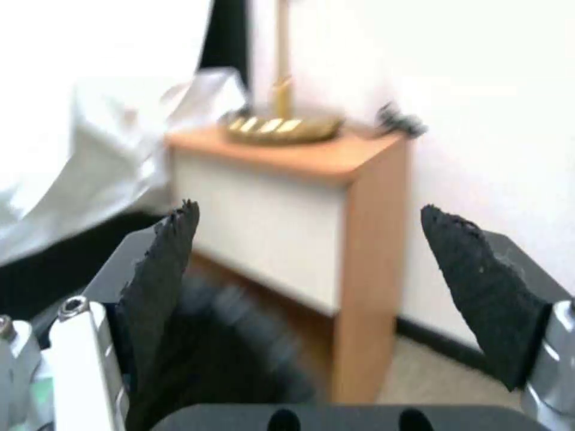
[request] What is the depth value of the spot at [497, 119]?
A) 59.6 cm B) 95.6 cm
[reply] A
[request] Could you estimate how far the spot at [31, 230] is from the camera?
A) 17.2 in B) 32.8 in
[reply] A
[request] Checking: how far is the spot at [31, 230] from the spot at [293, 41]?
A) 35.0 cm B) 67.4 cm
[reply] B
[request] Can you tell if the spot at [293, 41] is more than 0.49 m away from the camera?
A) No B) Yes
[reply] B
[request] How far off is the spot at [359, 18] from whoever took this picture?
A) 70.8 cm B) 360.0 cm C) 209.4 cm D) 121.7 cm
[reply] A
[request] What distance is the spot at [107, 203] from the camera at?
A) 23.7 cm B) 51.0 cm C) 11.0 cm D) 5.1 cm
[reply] B
